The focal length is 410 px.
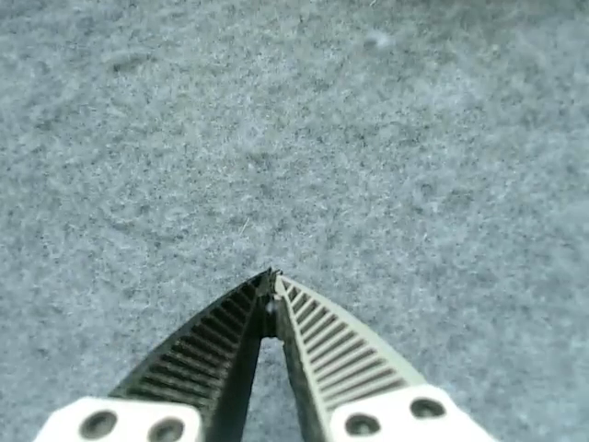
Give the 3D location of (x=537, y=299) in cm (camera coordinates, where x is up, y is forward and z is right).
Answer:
(-2.3, 12.5, 7.3)

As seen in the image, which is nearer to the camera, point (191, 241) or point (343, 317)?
point (343, 317)

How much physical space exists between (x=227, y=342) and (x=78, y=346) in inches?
3.16

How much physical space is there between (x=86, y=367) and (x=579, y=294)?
6.41 inches

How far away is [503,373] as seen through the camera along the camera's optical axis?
125mm

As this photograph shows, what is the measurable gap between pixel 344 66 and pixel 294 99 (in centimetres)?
2.0

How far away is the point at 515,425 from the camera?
12.3 cm

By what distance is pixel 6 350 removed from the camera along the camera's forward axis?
0.506ft

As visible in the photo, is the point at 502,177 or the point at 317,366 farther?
the point at 502,177

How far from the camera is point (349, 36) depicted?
0.143m

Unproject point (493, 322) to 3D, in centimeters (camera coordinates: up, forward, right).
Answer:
(-3.1, 12.7, 6.0)

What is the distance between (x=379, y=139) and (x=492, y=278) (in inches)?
2.21

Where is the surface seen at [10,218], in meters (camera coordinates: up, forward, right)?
(0.001, 0.160, -0.109)

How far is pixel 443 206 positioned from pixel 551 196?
0.032 metres

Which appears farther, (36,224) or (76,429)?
(36,224)

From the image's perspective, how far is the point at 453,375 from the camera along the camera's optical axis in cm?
12.7

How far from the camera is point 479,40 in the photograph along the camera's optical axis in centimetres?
13.6

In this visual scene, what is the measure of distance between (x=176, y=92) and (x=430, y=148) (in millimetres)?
92

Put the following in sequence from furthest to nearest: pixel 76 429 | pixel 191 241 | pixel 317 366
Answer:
pixel 191 241
pixel 317 366
pixel 76 429

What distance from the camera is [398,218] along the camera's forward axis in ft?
0.440

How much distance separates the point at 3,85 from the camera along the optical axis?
16.7 cm

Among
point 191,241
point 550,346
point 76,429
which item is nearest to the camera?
point 76,429

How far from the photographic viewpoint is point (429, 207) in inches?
5.24
